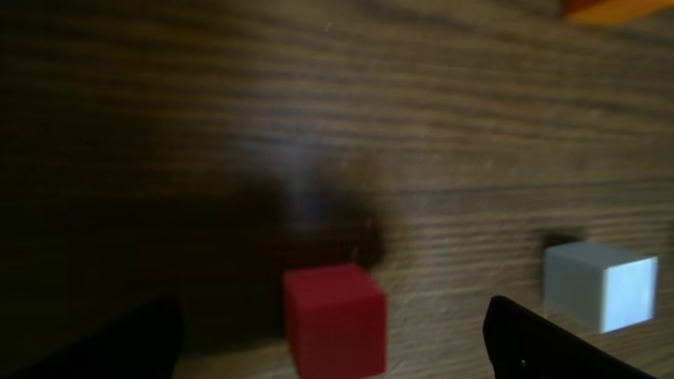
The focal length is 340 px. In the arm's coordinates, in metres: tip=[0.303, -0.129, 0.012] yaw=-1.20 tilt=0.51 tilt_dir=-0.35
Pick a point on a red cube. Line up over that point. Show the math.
Red cube: pixel (334, 318)
Where the gripper would land: (330, 316)
Error right in the picture ≈ -0.001 m
Error up in the picture ≈ 0.001 m
Picture right, in the arm's axes = (cos(yaw), sin(yaw)) = (cos(-1.20), sin(-1.20)) = (0.362, -0.932)
Picture up, in the arm's axes = (-sin(yaw), cos(yaw)) = (0.932, 0.362)
Move = error right × picture right + error up × picture up = -0.001 × (0.362, -0.932) + 0.001 × (0.932, 0.362) = (0.001, 0.001) m
Goal = tip + move = (0.303, -0.129) + (0.001, 0.001) = (0.304, -0.128) m
Distance to move = √(0.001² + 0.001²) = 0.001 m
Lined up before the move (within 0.02 m)? 0.001 < 0.02, so yes
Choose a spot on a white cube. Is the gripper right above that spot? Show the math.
White cube: pixel (600, 284)
Where the gripper would land: (330, 316)
Error right in the picture ≈ 0.104 m
Error up in the picture ≈ -0.001 m
Picture right, in the arm's axes = (cos(yaw), sin(yaw)) = (cos(-1.20), sin(-1.20)) = (0.362, -0.932)
Picture up, in the arm's axes = (-sin(yaw), cos(yaw)) = (0.932, 0.362)
Move = error right × picture right + error up × picture up = 0.104 × (0.362, -0.932) + (-0.001) × (0.932, 0.362) = (0.037, -0.097) m
Goal = tip + move = (0.303, -0.129) + (0.037, -0.097) = (0.340, -0.226) m
Distance to move = √(0.037² + (-0.097)²) = 0.104 m
Lined up (within 0.02 m)? 0.104 ≥ 0.02, so no
